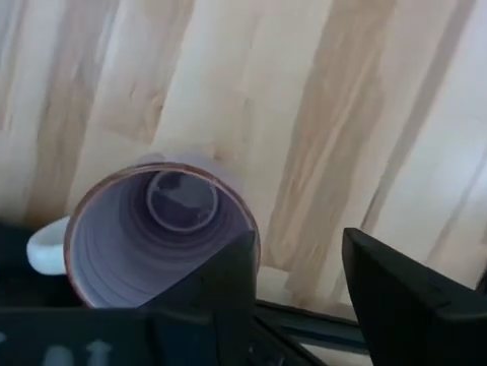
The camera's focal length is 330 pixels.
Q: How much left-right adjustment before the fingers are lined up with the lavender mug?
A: Roughly 8.6 cm to the left.
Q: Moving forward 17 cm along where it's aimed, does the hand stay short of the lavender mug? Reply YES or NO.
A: NO.
